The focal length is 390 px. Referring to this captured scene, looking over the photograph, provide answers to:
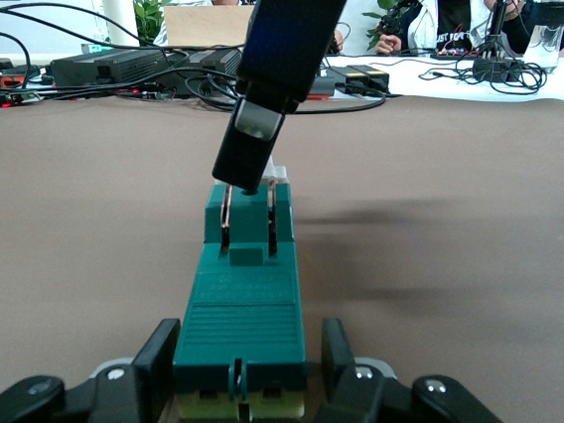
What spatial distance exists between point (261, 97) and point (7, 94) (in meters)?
0.602

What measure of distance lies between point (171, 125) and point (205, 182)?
0.635 feet

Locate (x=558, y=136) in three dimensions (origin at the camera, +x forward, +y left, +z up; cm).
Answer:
(43.9, -31.9, 8.7)

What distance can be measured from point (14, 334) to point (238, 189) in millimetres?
123

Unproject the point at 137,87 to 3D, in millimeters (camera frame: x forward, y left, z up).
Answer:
(623, 235, 201)

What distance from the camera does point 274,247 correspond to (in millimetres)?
182

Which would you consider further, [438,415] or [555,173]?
[555,173]

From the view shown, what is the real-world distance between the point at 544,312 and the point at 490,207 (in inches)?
4.51

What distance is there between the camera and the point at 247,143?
0.166m

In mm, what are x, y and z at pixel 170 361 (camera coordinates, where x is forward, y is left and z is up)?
(143, 42, -56)

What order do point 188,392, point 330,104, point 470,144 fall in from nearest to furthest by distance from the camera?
point 188,392
point 470,144
point 330,104

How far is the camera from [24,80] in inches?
27.36

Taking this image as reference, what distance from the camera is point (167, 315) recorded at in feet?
0.608

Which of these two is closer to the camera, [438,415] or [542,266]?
[438,415]

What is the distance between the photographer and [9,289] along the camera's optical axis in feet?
0.665

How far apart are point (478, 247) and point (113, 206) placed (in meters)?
0.254

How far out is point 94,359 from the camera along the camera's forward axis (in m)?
0.161

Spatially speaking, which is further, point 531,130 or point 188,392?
point 531,130

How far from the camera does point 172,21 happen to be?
1.013 m

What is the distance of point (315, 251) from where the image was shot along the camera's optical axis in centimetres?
23.3

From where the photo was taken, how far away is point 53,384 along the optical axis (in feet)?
0.354

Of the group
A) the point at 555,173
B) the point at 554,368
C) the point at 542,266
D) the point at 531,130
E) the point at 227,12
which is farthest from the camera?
the point at 227,12
